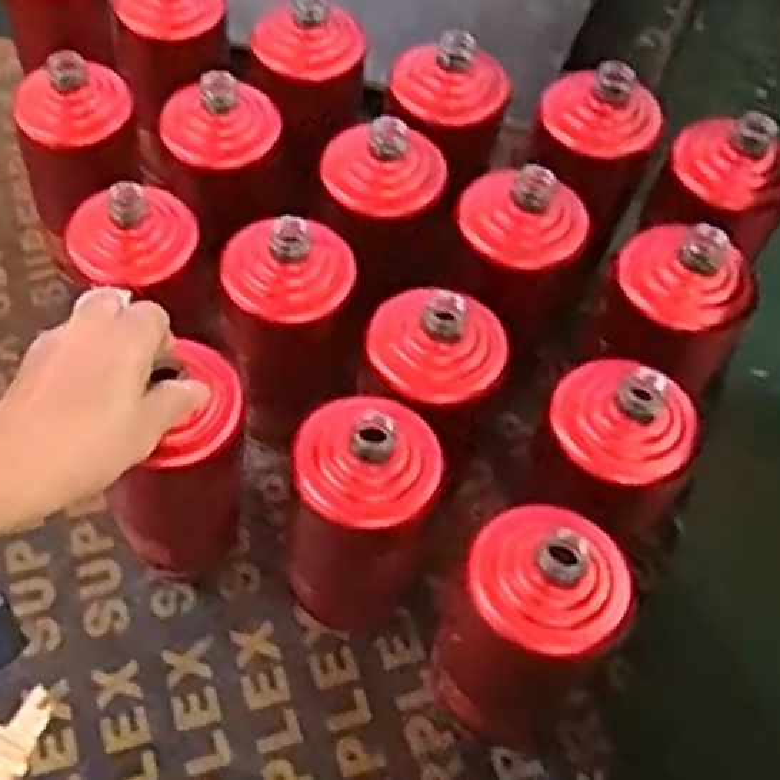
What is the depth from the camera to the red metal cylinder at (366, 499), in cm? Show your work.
Opposite edges: (371, 396), (361, 632)
Physical size parallel to the image plane ~ 14.1 cm
Apparent size = sqrt((371 - 361)**2 + (632 - 396)**2) = 236 px
Focal length ~ 1050 px
Depth = focal length * physical size / apparent size = 1050 * 14.1 / 236 = 62.7 cm
